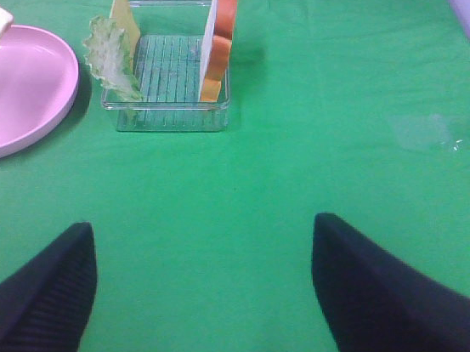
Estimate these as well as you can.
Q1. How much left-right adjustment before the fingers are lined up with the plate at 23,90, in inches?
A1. Left 7.7 in

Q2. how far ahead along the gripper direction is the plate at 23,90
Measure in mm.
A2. 390 mm

